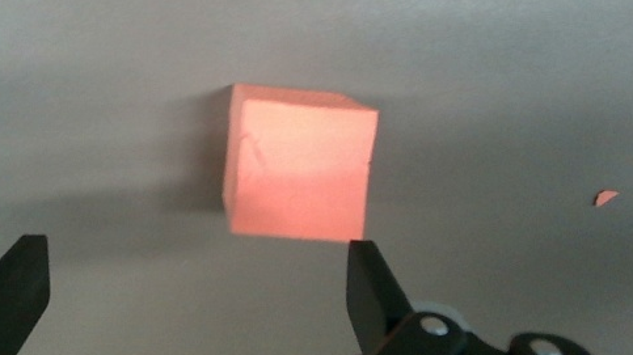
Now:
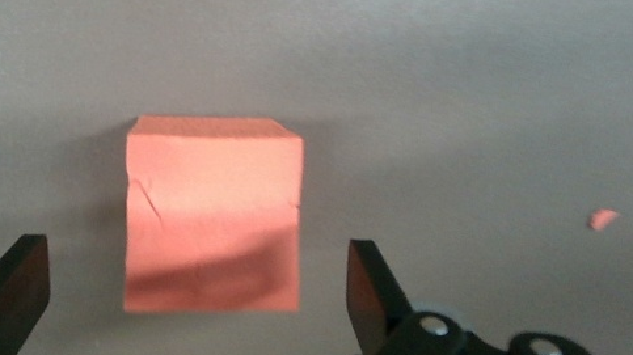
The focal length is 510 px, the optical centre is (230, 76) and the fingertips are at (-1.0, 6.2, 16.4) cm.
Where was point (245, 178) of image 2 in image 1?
[331, 140]
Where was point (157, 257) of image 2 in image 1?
[258, 195]
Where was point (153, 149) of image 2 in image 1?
[261, 112]
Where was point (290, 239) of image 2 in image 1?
[361, 189]
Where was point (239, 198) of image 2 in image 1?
[324, 155]
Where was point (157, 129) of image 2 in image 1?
[258, 96]
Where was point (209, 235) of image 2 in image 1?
[299, 181]
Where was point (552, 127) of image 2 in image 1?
[572, 117]
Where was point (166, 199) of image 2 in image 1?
[267, 151]
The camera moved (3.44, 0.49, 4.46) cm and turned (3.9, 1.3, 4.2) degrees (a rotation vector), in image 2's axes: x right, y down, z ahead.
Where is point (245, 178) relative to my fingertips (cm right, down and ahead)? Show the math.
In image 1: (331, 140)
Lens distortion: small
Corrected for the turn = (331, 140) rotated by (-3.9, -1.3, -4.2) degrees = (326, 168)
Shift in x = 326 - 245 = 81 px
Pixels from centre = 326 - 230 = 96 px
Depth = (focal length * move right - pixels from centre * move ahead) / shift = (510 * 3.44 - 96 * 4.46) / 81 = (1754.4 - 428.16) / 81 = 1326.24 / 81 = 16.4 cm
Right of the camera = (x - centre x) * depth / focal length = (245 - 230) * 16.4 / 510 = 0.5 cm
Down from the camera = (y - centre y) * depth / focal length = (178 - 76) * 16.4 / 510 = 3.3 cm
Offset = (right, down, depth) - fingertips = (0.5, 3.3, 16.4) - (-1.0, 6.2, 16.4) = (1.5, -2.9, 0.0) cm
Between the fingers? no
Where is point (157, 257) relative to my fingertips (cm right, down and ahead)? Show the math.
In image 1: (258, 195)
Lens distortion: small
Corrected for the turn = (258, 195) rotated by (-3.9, -1.3, -4.2) degrees = (257, 230)
Shift in x = 257 - 157 = 100 px
Pixels from centre = 257 - 230 = 27 px
Depth = (focal length * move right - pixels from centre * move ahead) / shift = (510 * 3.44 - 27 * 4.46) / 100 = (1754.4 - 120.42) / 100 = 1633.98 / 100 = 16.3 cm
Right of the camera = (x - centre x) * depth / focal length = (157 - 230) * 16.3 / 510 = -2.3 cm
Down from the camera = (y - centre y) * depth / focal length = (257 - 76) * 16.3 / 510 = 5.8 cm
Offset = (right, down, depth) - fingertips = (-2.3, 5.8, 16.3) - (-1.0, 6.2, 16.4) = (-1.3, -0.4, -0.1) cm
Between the fingers? yes
